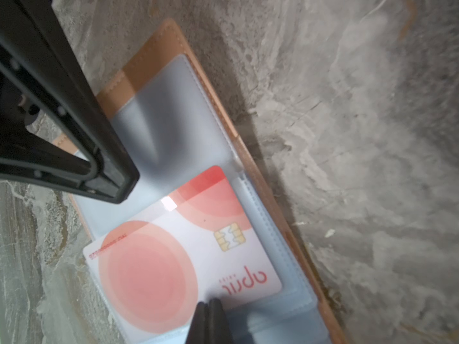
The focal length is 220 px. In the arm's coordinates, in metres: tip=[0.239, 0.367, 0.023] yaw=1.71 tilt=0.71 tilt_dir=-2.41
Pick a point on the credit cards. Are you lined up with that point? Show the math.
Credit cards: at (179, 254)
Where the gripper would land, going straight down: (214, 303)
Gap right in the picture ≈ -0.009 m
Gap up in the picture ≈ 0.023 m
Picture right, in the arm's axes = (cos(yaw), sin(yaw)) = (cos(1.71), sin(1.71)) = (-0.139, 0.990)
Picture up, in the arm's axes = (-sin(yaw), cos(yaw)) = (-0.990, -0.139)
Move = gap right · picture right + gap up · picture up = -0.009 · (-0.139, 0.990) + 0.023 · (-0.990, -0.139) = (-0.022, -0.012) m
Target = tip + move = (0.239, 0.367) + (-0.022, -0.012) = (0.217, 0.355) m
Length of the move = √((-0.022)² + (-0.012)²) = 0.025 m
Lined up (within 0.02 m)? 0.025 ≥ 0.02, so no
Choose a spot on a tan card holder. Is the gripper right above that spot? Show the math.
Tan card holder: at (254, 174)
Where the gripper would land, going straight down: (214, 303)
Gap right in the picture ≈ 0.024 m
Gap up in the picture ≈ 0.056 m
Picture right, in the arm's axes = (cos(yaw), sin(yaw)) = (cos(1.71), sin(1.71)) = (-0.139, 0.990)
Picture up, in the arm's axes = (-sin(yaw), cos(yaw)) = (-0.990, -0.139)
Move = gap right · picture right + gap up · picture up = 0.024 · (-0.139, 0.990) + 0.056 · (-0.990, -0.139) = (-0.059, 0.016) m
Target = tip + move = (0.239, 0.367) + (-0.059, 0.016) = (0.180, 0.383) m
Length of the move = √((-0.059)² + 0.016²) = 0.061 m
Lined up (within 0.02 m)? 0.061 ≥ 0.02, so no
